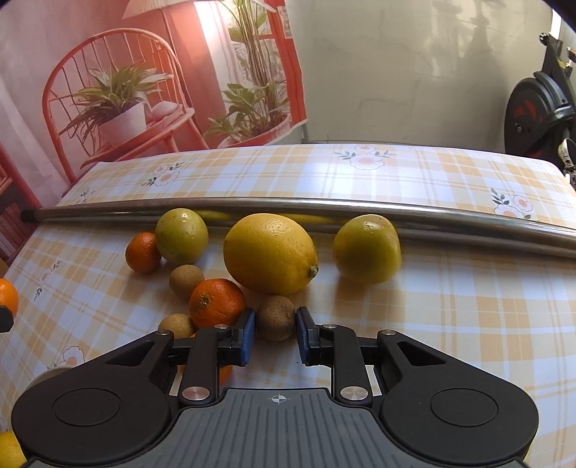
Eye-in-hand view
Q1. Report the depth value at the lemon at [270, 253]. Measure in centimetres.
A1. 15.8

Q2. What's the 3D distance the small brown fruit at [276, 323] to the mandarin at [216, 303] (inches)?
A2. 1.7

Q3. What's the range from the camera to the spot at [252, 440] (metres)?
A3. 0.044

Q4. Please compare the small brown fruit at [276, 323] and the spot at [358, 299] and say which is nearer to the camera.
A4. small brown fruit at [276, 323]

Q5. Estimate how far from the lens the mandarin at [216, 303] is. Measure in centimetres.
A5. 16.0

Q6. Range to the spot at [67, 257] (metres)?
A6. 0.283

